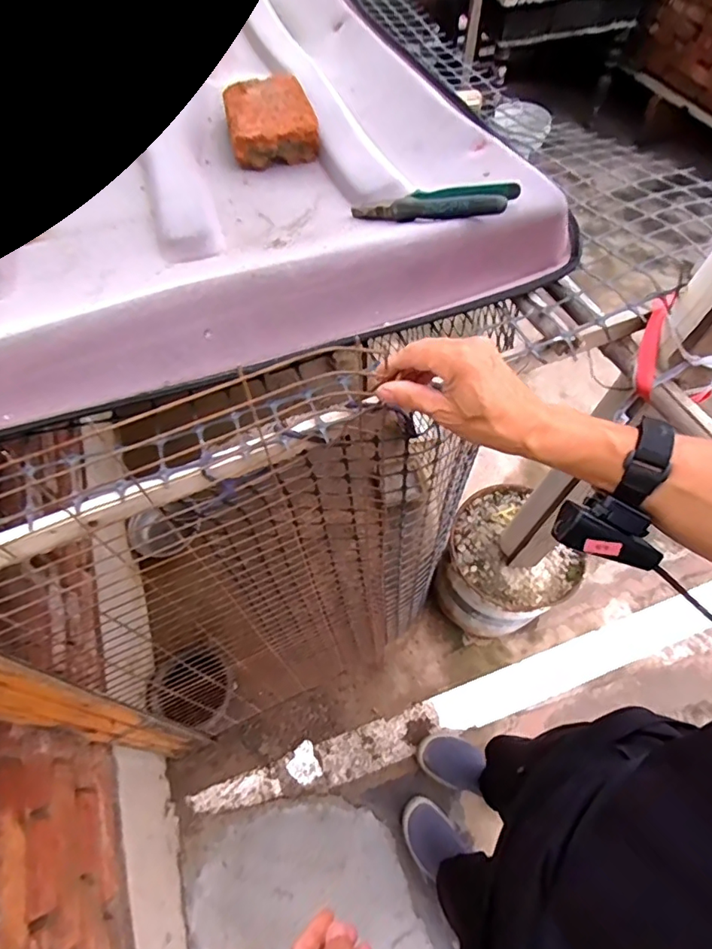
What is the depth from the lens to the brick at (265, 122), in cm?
73.3
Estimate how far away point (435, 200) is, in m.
0.540
